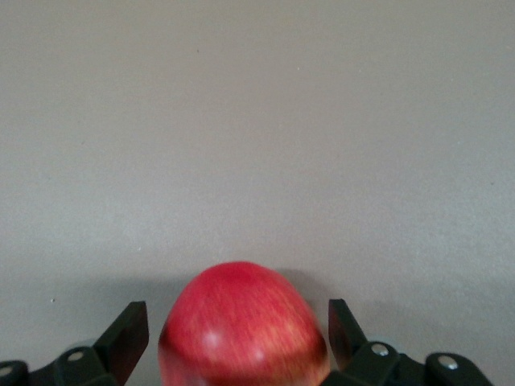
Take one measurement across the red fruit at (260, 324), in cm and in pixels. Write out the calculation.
True span ≈ 6.6 cm
Endpoints: (165, 324), (317, 324)
Span in pixels = 317 − 165 = 152 px
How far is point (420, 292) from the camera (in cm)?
17.0
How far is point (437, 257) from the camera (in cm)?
17.3
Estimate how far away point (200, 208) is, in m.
0.210
